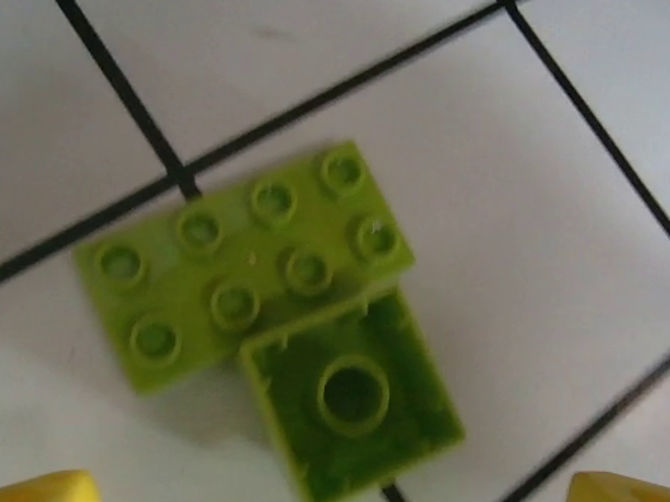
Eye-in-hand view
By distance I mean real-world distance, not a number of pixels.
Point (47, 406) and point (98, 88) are 0.069 metres apart.
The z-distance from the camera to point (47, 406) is 0.113 metres.
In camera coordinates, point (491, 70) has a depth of 0.157 metres.
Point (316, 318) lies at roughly 0.109 metres from the camera.
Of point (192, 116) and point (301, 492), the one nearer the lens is point (301, 492).
